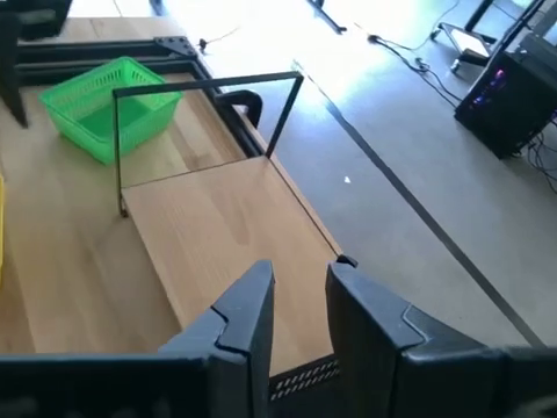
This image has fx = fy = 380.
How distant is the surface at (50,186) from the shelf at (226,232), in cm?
22.3 cm
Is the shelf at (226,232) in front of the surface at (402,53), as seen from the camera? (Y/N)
Y
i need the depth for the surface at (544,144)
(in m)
2.838 m
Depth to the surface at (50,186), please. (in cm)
44.4 cm
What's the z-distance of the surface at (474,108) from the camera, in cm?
267.6 cm
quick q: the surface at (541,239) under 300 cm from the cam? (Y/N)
Y
